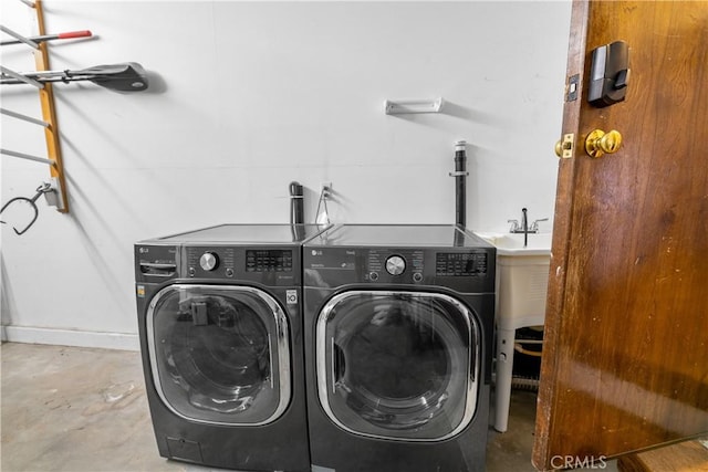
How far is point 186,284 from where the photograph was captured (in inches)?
41.3

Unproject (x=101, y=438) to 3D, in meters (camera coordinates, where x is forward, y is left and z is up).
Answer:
(1.31, 1.14, -0.91)

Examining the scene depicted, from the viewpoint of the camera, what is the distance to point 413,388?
1.05 metres

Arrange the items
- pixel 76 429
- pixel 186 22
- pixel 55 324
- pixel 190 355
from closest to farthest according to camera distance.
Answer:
pixel 190 355
pixel 76 429
pixel 186 22
pixel 55 324

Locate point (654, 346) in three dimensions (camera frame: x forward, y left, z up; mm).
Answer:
(892, -923, -340)

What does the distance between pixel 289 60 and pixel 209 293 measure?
1337 millimetres

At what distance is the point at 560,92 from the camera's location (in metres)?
1.53

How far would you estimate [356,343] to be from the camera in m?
1.03

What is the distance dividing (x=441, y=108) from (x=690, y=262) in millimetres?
1172

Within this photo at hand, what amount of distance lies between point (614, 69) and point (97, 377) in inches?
106

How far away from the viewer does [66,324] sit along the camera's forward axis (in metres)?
2.07

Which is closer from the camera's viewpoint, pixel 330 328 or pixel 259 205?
pixel 330 328

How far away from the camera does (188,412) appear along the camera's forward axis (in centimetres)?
113

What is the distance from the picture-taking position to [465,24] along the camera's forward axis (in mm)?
1513

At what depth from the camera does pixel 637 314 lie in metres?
0.86

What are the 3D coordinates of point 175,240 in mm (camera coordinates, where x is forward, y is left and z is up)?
(1132, 696, -17)

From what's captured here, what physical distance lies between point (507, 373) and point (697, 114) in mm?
1086

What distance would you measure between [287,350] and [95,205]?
5.93 ft

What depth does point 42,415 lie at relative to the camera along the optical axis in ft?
4.76

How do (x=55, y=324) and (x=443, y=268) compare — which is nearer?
(x=443, y=268)

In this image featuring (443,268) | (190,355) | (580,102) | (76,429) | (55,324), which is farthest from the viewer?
(55,324)

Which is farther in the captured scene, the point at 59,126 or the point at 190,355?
the point at 59,126

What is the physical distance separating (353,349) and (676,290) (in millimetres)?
1016
